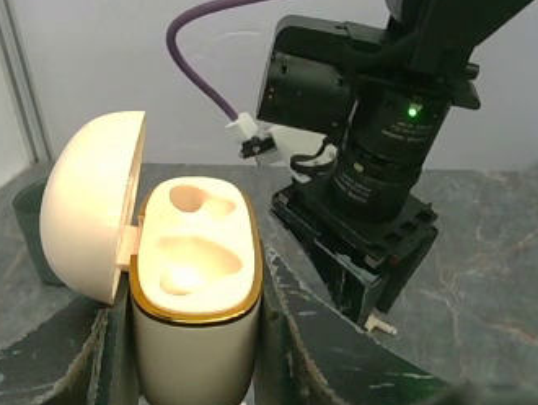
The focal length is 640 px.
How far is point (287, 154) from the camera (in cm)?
49.1
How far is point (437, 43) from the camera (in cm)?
36.6
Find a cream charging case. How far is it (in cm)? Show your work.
Pixel: (189, 253)
Edges: (77, 133), (252, 375)
Size in pixels = sqrt((252 - 77)^2 + (375 - 133)^2) = 299 px
Real size: about 5.5 cm
Distance = focal length * real size / size in pixels = 640 * 5.5 / 299 = 11.8 cm
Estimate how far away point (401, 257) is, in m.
0.444
